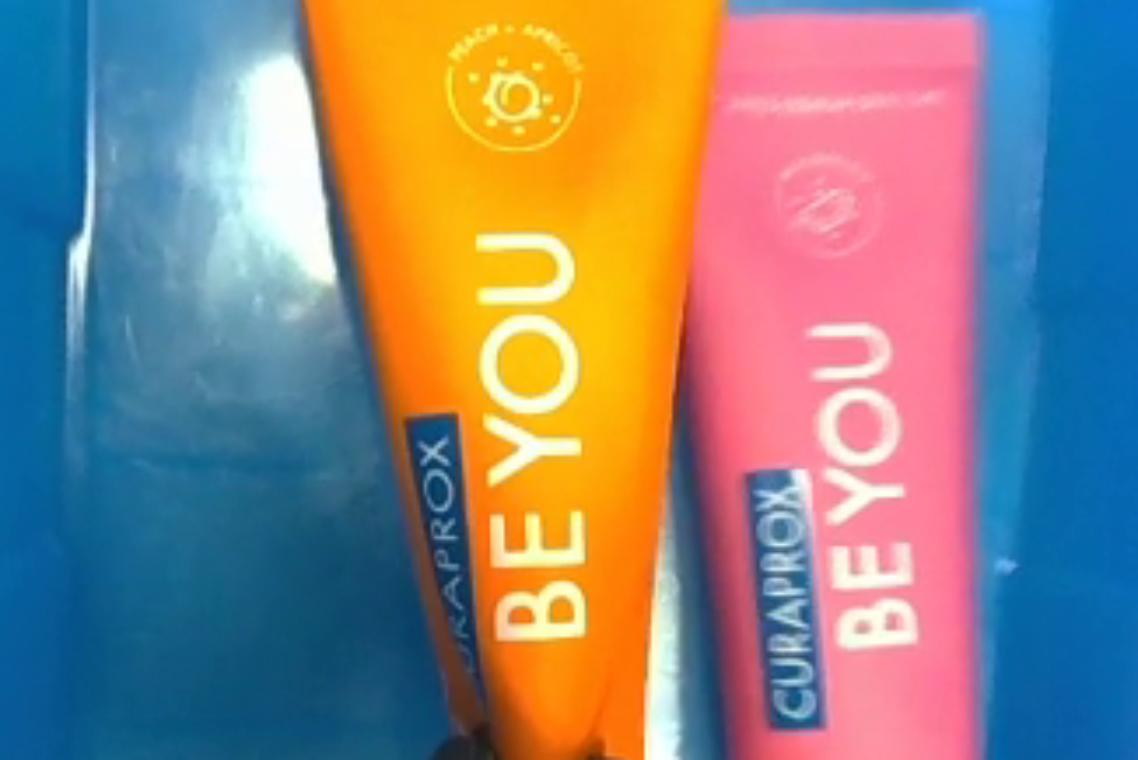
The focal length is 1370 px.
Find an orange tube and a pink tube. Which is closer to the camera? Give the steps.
Orange tube: at (512, 12), depth: about 13.9 cm
Pink tube: at (835, 288), depth: about 16.8 cm
Comparison: 13.9 < 16.8
Answer: orange tube
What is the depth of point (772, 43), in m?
0.169
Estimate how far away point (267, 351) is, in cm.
16.8
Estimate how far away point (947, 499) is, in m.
0.169
